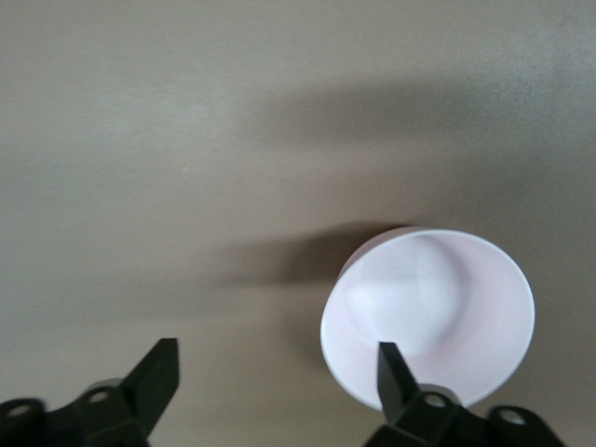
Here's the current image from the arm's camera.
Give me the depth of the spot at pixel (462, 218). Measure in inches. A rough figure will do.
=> ~9 inches
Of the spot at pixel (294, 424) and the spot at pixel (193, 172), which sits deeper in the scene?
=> the spot at pixel (294, 424)
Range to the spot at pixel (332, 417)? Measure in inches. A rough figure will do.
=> ~11 inches
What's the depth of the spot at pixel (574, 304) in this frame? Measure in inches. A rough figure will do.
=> ~10 inches
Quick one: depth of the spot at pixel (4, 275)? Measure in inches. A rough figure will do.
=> ~10 inches
